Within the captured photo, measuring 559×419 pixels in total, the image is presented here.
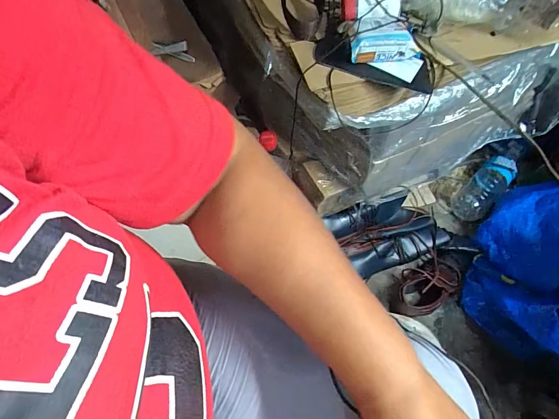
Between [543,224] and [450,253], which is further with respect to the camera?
[450,253]

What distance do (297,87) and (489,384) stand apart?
2.304 feet

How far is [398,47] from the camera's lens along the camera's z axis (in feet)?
1.378

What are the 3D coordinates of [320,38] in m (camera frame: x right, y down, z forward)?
(0.055, -0.228, 0.466)

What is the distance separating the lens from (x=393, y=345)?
229 millimetres

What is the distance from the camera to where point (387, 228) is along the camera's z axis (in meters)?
0.764

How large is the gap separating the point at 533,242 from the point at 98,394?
80.1cm

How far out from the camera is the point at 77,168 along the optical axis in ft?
0.521

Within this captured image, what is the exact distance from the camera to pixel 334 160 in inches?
25.43

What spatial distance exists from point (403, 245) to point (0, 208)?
756 millimetres

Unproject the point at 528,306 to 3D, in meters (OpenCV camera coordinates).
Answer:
(0.423, 0.165, 0.593)

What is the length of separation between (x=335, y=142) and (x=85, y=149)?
50.2 centimetres

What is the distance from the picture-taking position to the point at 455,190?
2.973 feet

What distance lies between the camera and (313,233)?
0.234 meters

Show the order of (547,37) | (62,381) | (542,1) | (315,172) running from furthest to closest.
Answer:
1. (315,172)
2. (547,37)
3. (542,1)
4. (62,381)

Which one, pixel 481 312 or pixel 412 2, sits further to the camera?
pixel 481 312

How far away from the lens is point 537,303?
0.589 metres

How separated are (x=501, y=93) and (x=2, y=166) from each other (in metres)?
0.601

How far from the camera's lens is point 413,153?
0.595 metres

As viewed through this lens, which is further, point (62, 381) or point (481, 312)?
point (481, 312)

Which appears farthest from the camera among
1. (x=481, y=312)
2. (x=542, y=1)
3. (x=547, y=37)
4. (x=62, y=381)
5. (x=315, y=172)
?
(x=481, y=312)

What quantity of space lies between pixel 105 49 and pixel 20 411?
0.150m

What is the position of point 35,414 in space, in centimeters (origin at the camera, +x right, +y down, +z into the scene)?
(-8.1, 6.8, 11.7)
